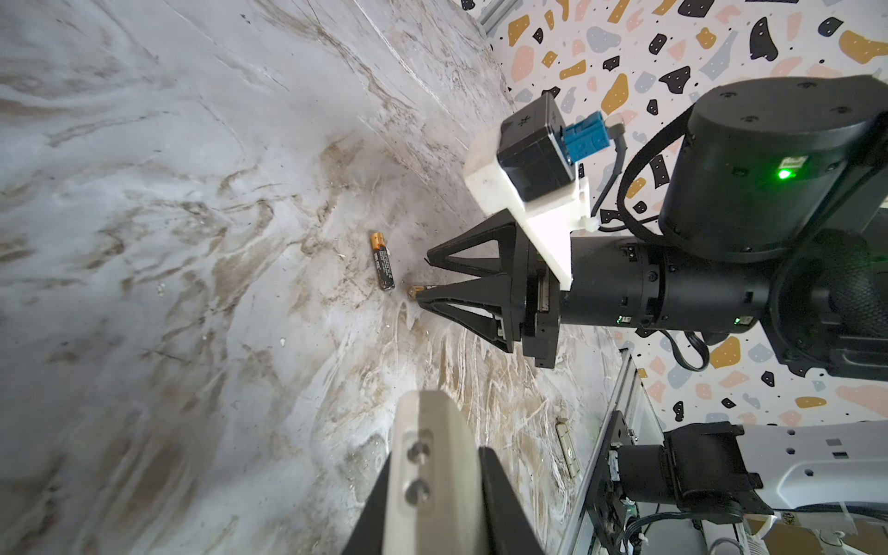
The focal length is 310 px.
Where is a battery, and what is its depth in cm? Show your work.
Pixel: (377, 241)
Edge pixels: (376, 232), (388, 290)
Size in the image = sqrt((388 - 376)^2 + (290 - 232)^2) = 59 px
Real size ≈ 4.4 cm
Distance from the camera = focal length * real size / size in the image = 310 * 4.4 / 59 = 23.1 cm
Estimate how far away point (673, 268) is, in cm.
17.7
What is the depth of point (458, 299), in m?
0.214
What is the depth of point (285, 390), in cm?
17.1
